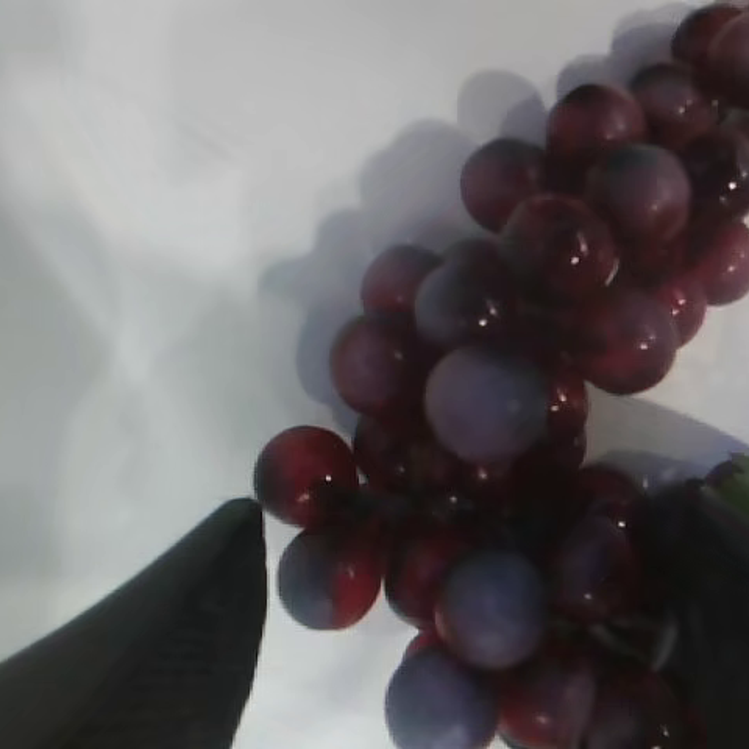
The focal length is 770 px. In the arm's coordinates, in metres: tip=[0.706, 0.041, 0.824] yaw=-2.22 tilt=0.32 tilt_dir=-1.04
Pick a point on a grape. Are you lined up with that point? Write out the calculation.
Grape: pixel (493, 601)
Spot straight below the gripper: (472, 551)
Gap right in the picture ≈ 0.003 m
Gap up in the picture ≈ -0.006 m
Picture right, in the arm's axes = (cos(yaw), sin(yaw)) = (cos(-2.22), sin(-2.22)) = (-0.605, -0.797)
Picture up, in the arm's axes = (-sin(yaw), cos(yaw)) = (0.797, -0.605)
Move = gap right · picture right + gap up · picture up = 0.003 · (-0.605, -0.797) + (-0.006) · (0.797, -0.605) = (-0.007, 0.001) m
New position = tip + move = (0.706, 0.041) + (-0.007, 0.001) = (0.699, 0.042) m
Distance to move = √((-0.007)² + 0.001²) = 0.007 m
Lined up (within 0.02 m)? 0.007 < 0.02, so yes
